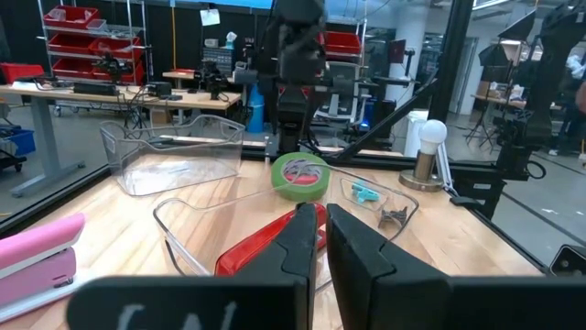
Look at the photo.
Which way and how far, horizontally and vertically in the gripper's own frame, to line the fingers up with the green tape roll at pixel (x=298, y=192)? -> Left: 0.7 cm / down: 17.4 cm.
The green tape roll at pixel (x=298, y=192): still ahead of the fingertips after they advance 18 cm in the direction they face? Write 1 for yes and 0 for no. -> 1
